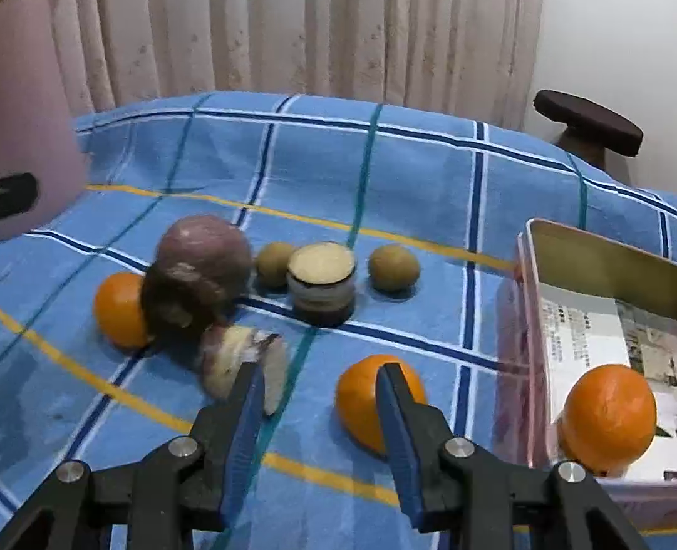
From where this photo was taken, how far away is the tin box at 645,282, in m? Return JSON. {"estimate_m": 0.193}
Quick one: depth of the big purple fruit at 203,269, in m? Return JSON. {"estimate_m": 0.163}
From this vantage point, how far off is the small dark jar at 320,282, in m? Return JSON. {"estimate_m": 0.180}
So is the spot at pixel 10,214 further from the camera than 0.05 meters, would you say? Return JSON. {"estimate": true}
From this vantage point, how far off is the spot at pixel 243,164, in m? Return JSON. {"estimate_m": 0.281}
